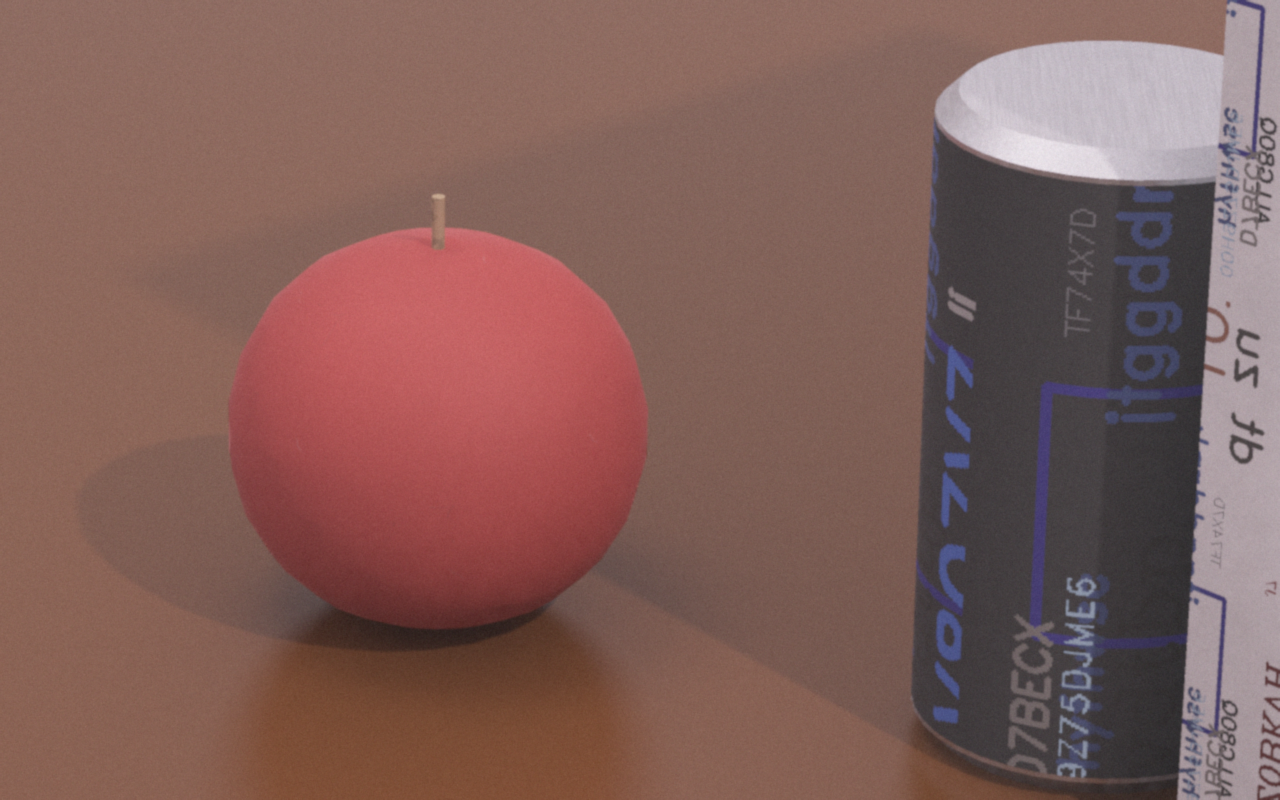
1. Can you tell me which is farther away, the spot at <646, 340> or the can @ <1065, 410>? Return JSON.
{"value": "spot at <646, 340>"}
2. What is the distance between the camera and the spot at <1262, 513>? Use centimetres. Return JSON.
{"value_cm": 87}
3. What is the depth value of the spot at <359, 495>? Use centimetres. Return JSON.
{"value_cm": 95}
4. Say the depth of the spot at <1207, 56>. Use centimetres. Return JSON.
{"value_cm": 93}
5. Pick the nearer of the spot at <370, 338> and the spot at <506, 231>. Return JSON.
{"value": "spot at <370, 338>"}
